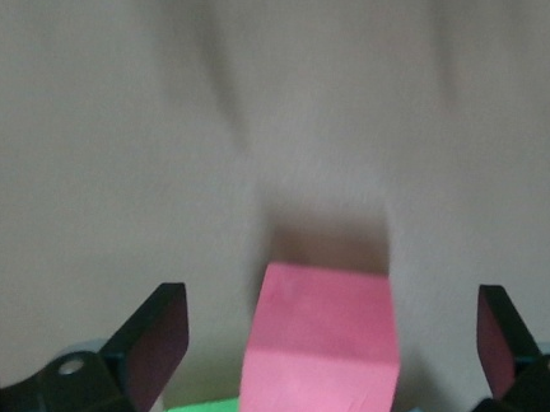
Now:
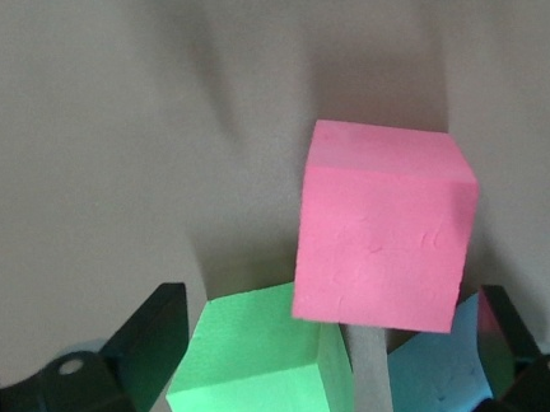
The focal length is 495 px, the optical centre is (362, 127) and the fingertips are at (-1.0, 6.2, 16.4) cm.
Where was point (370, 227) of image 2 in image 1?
[302, 399]
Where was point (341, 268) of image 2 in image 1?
out of view
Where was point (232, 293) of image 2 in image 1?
[185, 404]
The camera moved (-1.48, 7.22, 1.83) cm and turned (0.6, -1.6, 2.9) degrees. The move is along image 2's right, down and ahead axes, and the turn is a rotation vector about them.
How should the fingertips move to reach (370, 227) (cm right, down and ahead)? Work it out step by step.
In image 1: (302, 399)
Lens distortion: small
Corrected for the turn = (302, 399) rotated by (-0.6, 1.6, -2.9) degrees = (330, 407)
Disparity in y = 407 - 227 = 180 px
Pixels from centre = 407 - 127 = 280 px
Depth = (focal length * move down - pixels from centre * move ahead) / disparity = (495 * 7.22 - 280 * 1.83) / 180 = (3573.9 - 512.4) / 180 = 3061.5 / 180 = 17.0 cm
Right of the camera = (x - centre x) * depth / focal length = (370 - 362) * 17.0 / 495 = 0.3 cm
Down from the camera = (y - centre y) * depth / focal length = (227 - 127) * 17.0 / 495 = 3.4 cm
Offset = (right, down, depth) - fingertips = (0.3, 3.4, 17.0) - (-1.0, 6.2, 16.4) = (1.3, -2.8, 0.6) cm
If I closed now, would that point be between the fingertips? no
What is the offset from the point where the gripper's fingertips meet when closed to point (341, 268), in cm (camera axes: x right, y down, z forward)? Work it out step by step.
In image 1: out of view, so can't triangulate
Estimated depth ~ 17.2 cm
Right of the camera = (x - centre x) * depth / focal length = (341 - 362) * 17.2 / 495 = -0.7 cm
Down from the camera = (y - centre y) * depth / focal length = (268 - 127) * 17.2 / 495 = 4.9 cm
Offset = (right, down, depth) - fingertips = (-0.7, 4.9, 17.2) - (-1.0, 6.2, 16.4) = (0.3, -1.3, 0.8) cm
If I closed now, would that point be between the fingertips? maybe
